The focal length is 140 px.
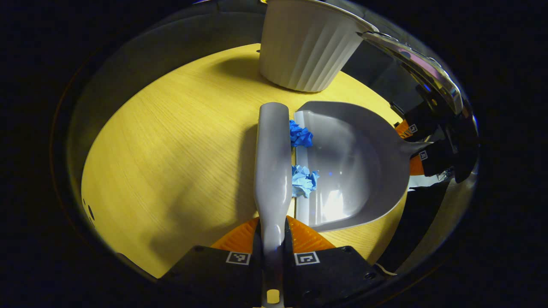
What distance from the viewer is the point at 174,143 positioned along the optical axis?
17.2 cm

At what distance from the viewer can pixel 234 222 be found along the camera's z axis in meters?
0.151

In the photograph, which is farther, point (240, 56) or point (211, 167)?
point (240, 56)

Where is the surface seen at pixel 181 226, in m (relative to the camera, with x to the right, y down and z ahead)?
(-0.127, 0.108, 0.133)

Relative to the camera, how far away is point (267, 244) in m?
0.093

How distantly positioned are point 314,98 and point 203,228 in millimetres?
328

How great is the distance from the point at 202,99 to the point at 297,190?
9.52 inches

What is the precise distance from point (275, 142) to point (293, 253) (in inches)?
4.42

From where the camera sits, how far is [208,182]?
0.538 feet

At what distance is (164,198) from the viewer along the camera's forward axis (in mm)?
142

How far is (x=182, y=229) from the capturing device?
0.434 feet

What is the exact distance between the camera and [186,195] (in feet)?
0.498

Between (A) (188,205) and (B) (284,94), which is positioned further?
(B) (284,94)

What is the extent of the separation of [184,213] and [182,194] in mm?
30

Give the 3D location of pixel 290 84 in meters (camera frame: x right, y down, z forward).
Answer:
(0.034, -0.166, 0.237)

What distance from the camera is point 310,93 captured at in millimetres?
263

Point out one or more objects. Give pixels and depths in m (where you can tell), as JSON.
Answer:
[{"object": "yellow counter", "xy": [171, 141], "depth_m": 0.172}, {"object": "dark blue scrap", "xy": [300, 135]}, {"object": "light blue scrap", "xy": [304, 180]}, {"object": "ribbed white garbage bin", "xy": [306, 42]}, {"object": "broom", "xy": [272, 162], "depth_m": 0.126}]

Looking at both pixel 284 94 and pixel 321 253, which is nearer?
pixel 321 253
